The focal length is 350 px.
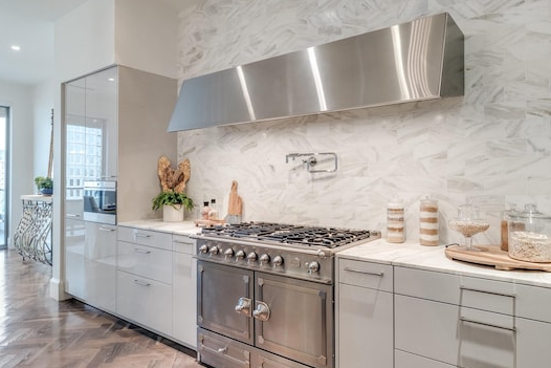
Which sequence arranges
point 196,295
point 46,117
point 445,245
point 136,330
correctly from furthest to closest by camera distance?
point 46,117 → point 136,330 → point 196,295 → point 445,245

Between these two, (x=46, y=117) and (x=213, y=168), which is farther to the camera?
(x=46, y=117)

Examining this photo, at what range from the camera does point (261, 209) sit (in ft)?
10.3

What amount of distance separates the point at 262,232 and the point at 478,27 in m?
1.91

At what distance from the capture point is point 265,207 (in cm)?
312

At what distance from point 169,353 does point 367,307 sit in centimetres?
177

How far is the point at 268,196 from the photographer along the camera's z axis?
10.2 ft

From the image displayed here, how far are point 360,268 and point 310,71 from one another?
53.4 inches

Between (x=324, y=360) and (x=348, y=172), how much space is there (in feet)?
4.25

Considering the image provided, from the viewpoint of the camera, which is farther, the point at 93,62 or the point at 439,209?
the point at 93,62

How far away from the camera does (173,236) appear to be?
9.40 ft

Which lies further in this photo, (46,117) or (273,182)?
(46,117)

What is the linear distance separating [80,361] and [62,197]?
203cm

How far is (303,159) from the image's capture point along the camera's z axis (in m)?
2.86

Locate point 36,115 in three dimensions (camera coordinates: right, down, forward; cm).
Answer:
(-466, -133, 697)

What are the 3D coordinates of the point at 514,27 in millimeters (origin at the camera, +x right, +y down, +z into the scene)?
(1379, -898, 1942)

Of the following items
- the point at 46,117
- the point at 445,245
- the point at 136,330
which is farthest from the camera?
the point at 46,117

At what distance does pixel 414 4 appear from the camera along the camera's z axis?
2.32 m

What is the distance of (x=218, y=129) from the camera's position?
3.51 meters

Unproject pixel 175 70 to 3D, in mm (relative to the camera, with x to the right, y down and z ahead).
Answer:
(-1107, -1258, 3907)

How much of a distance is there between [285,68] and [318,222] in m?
1.21

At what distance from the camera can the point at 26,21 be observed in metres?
4.20

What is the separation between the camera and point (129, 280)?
3.25 metres
